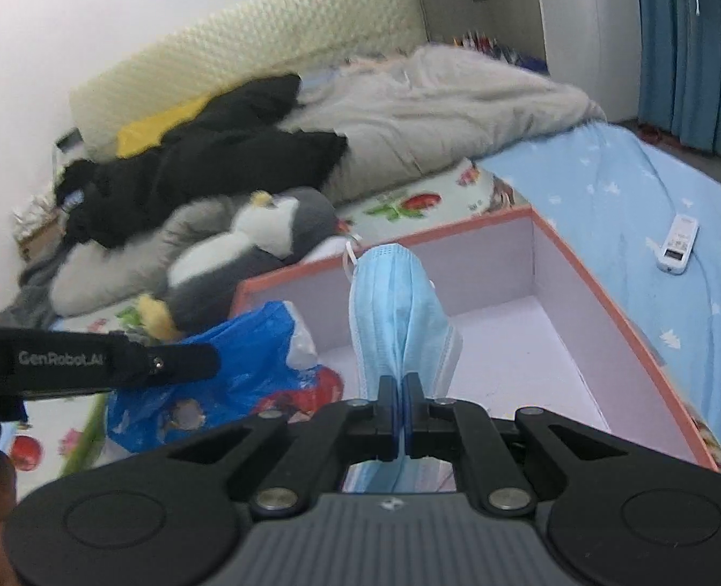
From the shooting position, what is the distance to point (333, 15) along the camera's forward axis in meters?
1.558

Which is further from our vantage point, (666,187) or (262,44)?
(262,44)

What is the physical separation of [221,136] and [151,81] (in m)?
1.401

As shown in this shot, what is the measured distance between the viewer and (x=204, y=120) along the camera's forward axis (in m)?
0.813

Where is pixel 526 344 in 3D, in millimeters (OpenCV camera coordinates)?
(168, 53, 379)

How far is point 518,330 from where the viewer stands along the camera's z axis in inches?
15.61

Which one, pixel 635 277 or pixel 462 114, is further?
pixel 462 114

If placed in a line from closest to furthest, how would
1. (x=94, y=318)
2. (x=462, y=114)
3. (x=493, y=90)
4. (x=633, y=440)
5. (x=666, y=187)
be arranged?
1. (x=633, y=440)
2. (x=666, y=187)
3. (x=94, y=318)
4. (x=462, y=114)
5. (x=493, y=90)

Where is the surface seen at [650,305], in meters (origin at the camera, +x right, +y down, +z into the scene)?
(0.324, 0.014, 0.360)

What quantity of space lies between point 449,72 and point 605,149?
1.834 feet

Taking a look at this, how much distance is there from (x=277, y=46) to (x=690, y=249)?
184.6cm

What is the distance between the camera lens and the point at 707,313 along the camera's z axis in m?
0.315

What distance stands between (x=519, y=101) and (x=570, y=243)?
0.459m

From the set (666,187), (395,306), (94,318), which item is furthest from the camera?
(94,318)

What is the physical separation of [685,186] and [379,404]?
704mm

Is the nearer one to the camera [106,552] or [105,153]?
[106,552]

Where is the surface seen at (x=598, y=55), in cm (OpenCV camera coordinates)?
(118.3, -122.5, 149.0)

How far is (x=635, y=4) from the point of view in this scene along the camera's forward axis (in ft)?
4.294

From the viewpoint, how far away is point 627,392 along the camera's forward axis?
0.236 meters

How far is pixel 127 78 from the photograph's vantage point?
1503mm

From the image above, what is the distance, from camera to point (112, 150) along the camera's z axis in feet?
5.454

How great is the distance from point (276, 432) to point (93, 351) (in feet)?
0.264

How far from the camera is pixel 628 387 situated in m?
0.234
